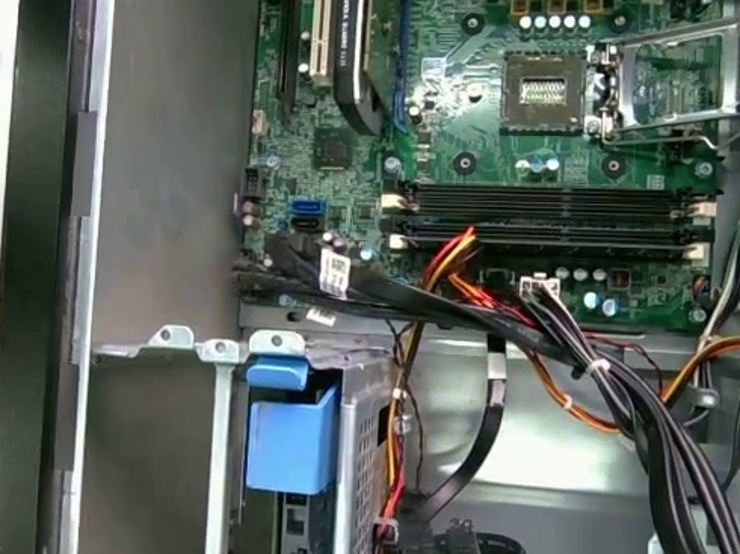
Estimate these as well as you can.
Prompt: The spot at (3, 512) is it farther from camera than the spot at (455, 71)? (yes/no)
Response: No.

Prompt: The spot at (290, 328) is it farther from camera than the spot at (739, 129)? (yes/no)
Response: Yes.

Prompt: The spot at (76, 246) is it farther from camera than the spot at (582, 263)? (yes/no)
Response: No.

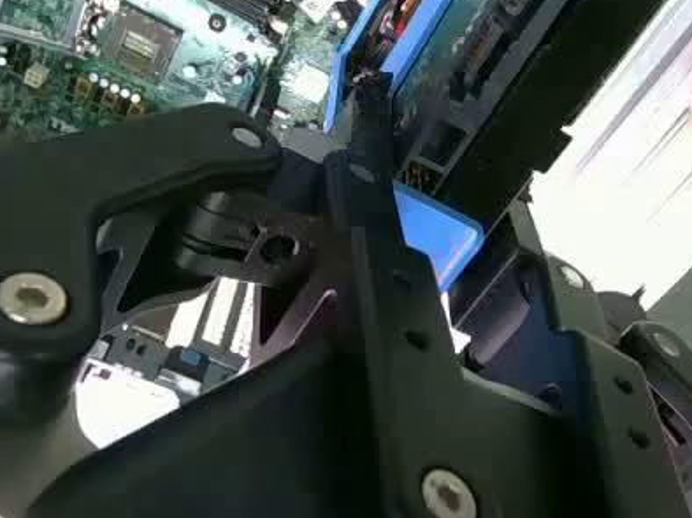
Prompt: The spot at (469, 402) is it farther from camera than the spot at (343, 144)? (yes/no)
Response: No.

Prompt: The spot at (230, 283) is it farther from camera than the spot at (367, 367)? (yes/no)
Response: Yes.

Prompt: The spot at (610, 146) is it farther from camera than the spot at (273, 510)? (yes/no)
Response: Yes.

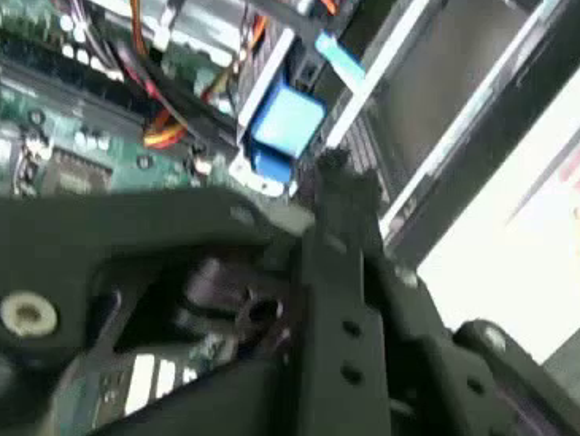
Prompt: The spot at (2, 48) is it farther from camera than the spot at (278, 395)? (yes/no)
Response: Yes.

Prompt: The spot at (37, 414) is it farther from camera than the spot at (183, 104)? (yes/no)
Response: No.

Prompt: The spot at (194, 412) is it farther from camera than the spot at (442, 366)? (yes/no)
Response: No.

